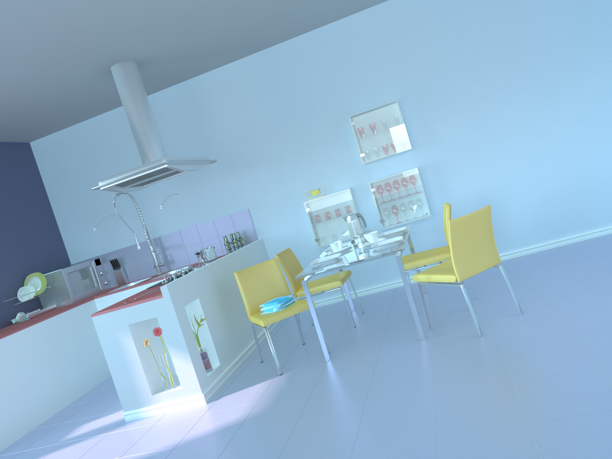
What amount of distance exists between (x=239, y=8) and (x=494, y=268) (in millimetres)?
2934

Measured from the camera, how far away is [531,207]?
463 cm

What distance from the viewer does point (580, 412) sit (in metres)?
1.98

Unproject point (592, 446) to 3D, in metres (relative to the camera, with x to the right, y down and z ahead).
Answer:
(0.95, 0.72, 1.76)

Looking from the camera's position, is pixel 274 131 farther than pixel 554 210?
Yes

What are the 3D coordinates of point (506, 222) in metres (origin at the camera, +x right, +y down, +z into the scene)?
(1.78, -0.06, 4.69)

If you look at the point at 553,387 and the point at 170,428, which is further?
the point at 170,428

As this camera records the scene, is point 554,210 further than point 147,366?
Yes

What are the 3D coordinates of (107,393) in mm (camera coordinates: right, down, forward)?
(-1643, 1361, 4397)

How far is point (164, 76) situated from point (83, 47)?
4.06 ft

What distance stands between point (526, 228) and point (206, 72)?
10.9 feet

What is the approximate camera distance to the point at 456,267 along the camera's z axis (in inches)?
122

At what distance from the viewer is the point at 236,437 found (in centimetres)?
272

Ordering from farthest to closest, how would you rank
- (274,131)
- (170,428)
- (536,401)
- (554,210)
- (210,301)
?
(274,131) > (554,210) > (210,301) > (170,428) > (536,401)

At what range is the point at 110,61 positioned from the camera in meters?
4.05

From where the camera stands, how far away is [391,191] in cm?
473

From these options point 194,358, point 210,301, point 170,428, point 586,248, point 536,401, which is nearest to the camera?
point 536,401

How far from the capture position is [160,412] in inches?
136

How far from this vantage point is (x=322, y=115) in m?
4.94

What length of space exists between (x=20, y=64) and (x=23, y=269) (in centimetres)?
231

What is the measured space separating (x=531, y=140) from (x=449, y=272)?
201cm

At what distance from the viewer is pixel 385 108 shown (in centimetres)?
465

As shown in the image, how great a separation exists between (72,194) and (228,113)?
197 centimetres
